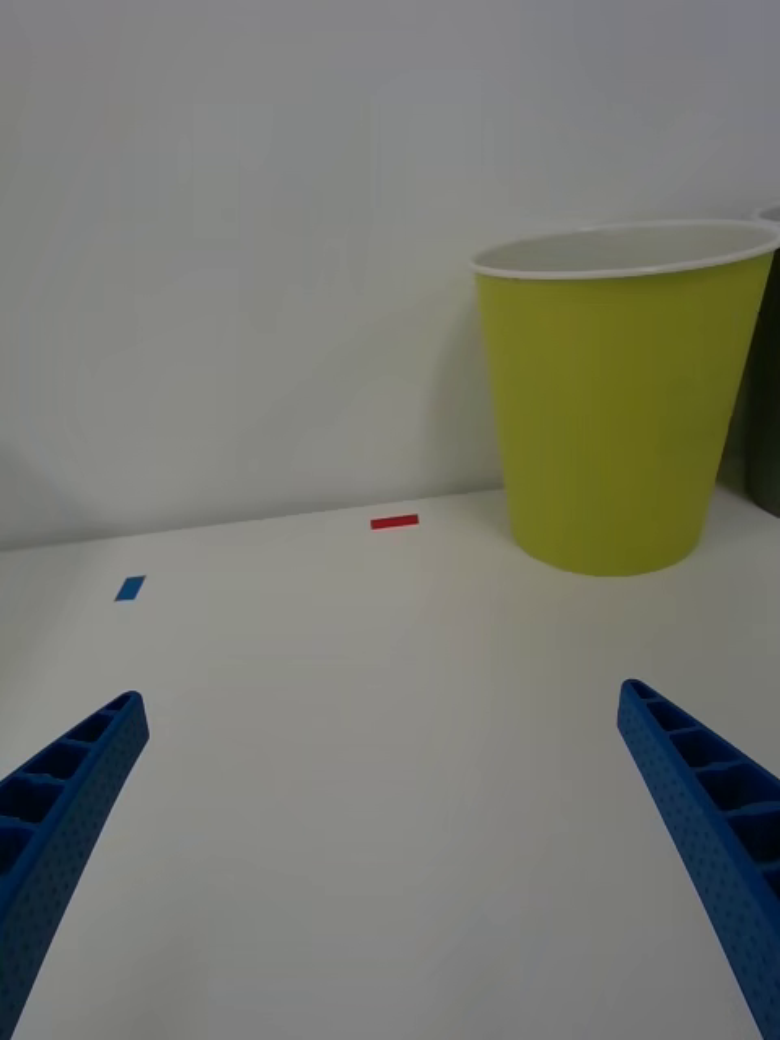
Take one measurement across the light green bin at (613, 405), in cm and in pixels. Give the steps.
Real span ≈ 27.4 cm
Edges: (625, 228), (650, 570)
Span in pixels = √((650 − 625)² + (570 − 228)²) = 343 px
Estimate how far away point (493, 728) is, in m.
0.368
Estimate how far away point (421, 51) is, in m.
0.476
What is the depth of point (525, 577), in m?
0.498
